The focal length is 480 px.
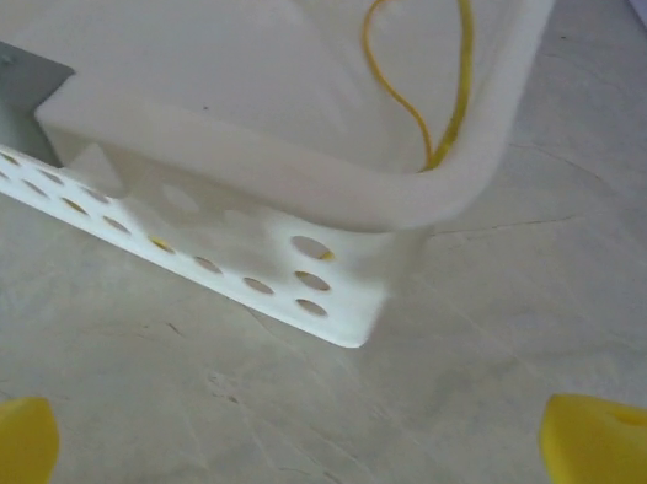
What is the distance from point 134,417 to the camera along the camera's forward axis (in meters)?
0.12

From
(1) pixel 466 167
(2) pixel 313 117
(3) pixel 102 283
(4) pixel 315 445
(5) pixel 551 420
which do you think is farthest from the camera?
(2) pixel 313 117

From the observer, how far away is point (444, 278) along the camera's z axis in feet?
0.50

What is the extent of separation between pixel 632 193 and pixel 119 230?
0.17 metres

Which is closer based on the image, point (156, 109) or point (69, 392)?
point (156, 109)

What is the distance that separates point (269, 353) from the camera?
0.447ft

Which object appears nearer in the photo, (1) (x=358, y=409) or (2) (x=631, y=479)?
(2) (x=631, y=479)

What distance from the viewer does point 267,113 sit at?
0.18m

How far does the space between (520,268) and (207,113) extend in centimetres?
12.4

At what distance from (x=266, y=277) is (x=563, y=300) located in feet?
0.31

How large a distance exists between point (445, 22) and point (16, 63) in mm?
191

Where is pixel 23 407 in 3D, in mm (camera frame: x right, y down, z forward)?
(-53, 29, 81)

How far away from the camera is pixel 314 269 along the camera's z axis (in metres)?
0.10

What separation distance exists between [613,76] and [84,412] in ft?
0.76

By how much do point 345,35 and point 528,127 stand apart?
8.6 centimetres

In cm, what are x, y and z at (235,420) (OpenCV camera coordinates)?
(-2.3, 4.7, 12.6)

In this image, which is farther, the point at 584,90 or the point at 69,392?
the point at 584,90

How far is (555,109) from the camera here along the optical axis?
19.5 cm

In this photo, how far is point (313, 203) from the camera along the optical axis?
6.6 centimetres

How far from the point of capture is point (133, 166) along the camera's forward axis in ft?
0.26

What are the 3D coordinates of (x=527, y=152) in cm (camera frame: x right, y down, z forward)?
(7.5, -3.3, 18.2)

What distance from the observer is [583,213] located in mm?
168

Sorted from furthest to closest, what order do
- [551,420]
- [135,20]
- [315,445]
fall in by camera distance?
1. [135,20]
2. [315,445]
3. [551,420]
